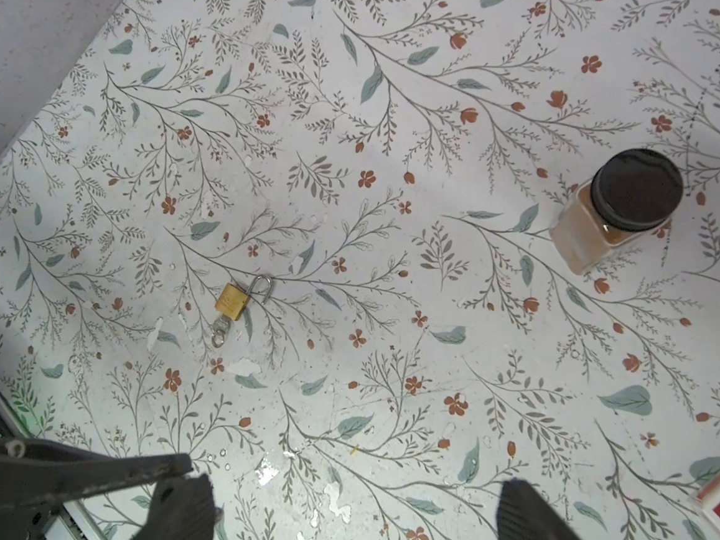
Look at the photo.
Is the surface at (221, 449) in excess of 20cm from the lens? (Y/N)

Y.

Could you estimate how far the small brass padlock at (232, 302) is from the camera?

37.9cm.

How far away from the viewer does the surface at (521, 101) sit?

36.7cm.

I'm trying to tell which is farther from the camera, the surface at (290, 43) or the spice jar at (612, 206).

The surface at (290, 43).

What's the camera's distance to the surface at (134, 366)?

39.8cm.

